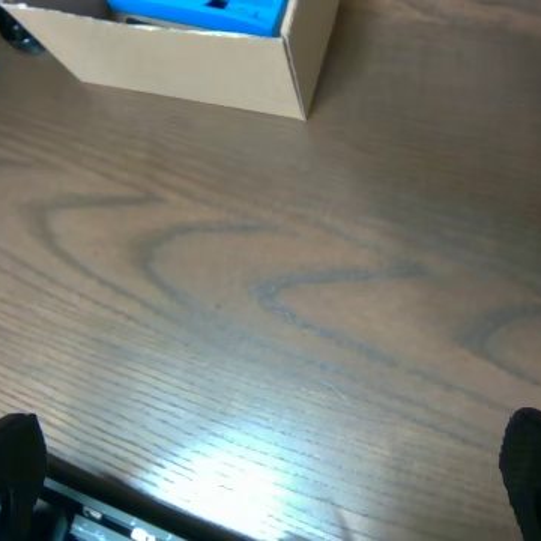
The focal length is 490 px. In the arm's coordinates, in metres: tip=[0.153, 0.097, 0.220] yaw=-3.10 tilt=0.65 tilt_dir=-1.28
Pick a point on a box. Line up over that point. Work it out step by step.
Box: pixel (247, 72)
Spot straight below the gripper: (333, 391)
Offset right in the picture ≈ -0.046 m
Offset up in the picture ≈ 0.195 m
Picture right, in the arm's axes = (cos(yaw), sin(yaw)) = (cos(-3.10), sin(-3.10)) = (-0.999, -0.042)
Picture up, in the arm's axes = (-sin(yaw), cos(yaw)) = (0.042, -0.999)
Move = offset right × picture right + offset up × picture up = -0.046 × (-0.999, -0.042) + 0.195 × (0.042, -0.999) = (0.054, -0.193) m
Target = tip + move = (0.153, 0.097) + (0.054, -0.193) = (0.207, -0.096) m
Distance to move = √(0.054² + (-0.193)²) = 0.200 m
Lined up already (within 0.02 m)? 0.200 ≥ 0.02, so no
